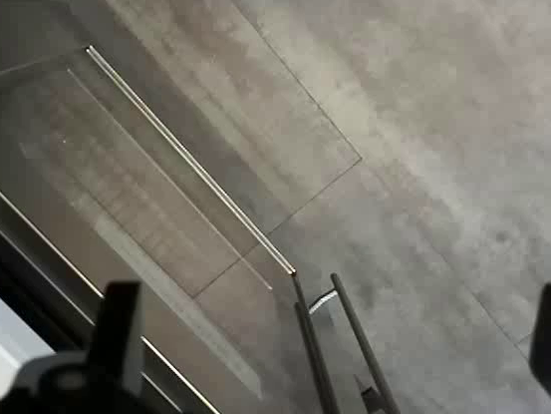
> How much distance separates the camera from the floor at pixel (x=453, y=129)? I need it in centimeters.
About 141.5 centimeters.
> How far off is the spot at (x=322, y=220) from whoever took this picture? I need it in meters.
The camera is 1.448 meters from the spot at (x=322, y=220).
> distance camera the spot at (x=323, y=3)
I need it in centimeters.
Maybe 133.2 centimeters.
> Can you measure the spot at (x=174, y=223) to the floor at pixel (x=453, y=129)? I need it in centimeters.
Straight line: 55.0 centimeters.
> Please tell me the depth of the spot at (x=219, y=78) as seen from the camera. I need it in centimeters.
About 135.3 centimeters from the camera.
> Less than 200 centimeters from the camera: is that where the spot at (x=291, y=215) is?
yes
